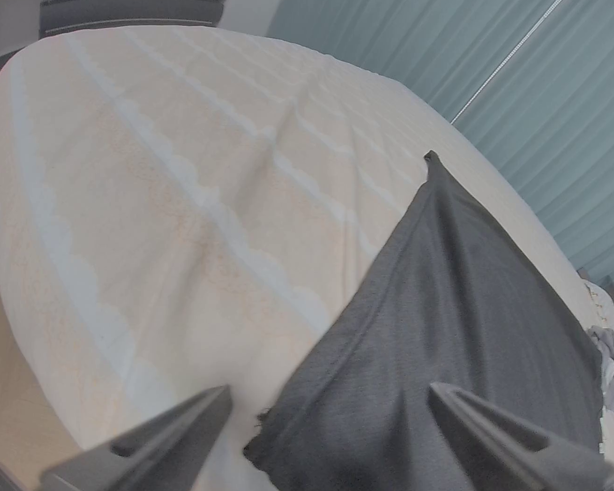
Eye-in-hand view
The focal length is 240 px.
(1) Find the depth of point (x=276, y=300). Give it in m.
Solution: 0.115 m
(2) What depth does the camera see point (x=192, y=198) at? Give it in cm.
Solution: 12.8 cm
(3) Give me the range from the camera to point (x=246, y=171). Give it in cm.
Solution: 15.7 cm
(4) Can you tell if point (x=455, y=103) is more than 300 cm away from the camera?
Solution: no
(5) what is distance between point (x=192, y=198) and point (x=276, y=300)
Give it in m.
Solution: 0.073 m
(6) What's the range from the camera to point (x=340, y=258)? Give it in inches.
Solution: 5.9 in
